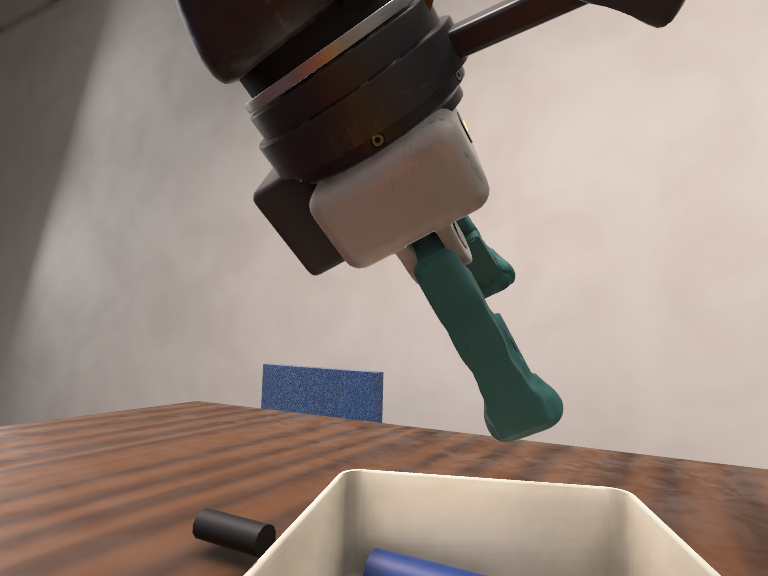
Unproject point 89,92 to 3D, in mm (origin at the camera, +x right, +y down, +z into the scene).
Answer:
(-1751, -1162, 2922)

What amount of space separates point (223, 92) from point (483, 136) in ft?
4.47

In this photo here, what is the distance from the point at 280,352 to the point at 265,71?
6.531ft

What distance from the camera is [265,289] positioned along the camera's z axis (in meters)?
2.12

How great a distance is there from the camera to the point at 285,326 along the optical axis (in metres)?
2.05

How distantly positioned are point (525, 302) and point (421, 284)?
4.989 ft

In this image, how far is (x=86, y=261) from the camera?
276.9 cm

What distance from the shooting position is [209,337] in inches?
88.80

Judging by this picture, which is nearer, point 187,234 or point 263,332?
point 263,332

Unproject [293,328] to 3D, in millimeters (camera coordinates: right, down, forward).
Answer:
(-374, 167, 2032)

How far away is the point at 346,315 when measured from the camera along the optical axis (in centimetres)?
191.6

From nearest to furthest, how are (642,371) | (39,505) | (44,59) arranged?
(39,505) → (642,371) → (44,59)

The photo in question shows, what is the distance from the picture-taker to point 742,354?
131.4 cm

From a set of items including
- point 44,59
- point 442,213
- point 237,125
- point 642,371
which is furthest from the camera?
point 44,59

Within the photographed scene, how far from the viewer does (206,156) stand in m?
2.38

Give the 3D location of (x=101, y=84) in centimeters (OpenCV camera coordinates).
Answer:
(-165.0, -118.8, 287.1)

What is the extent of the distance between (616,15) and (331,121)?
1.80 meters

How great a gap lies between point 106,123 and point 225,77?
10.557 feet

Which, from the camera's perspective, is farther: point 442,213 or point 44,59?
point 44,59

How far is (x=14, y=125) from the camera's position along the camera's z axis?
331.4 centimetres

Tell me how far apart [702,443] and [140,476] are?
4.730 feet

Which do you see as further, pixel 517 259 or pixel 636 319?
pixel 517 259

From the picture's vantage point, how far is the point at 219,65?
0.409 ft
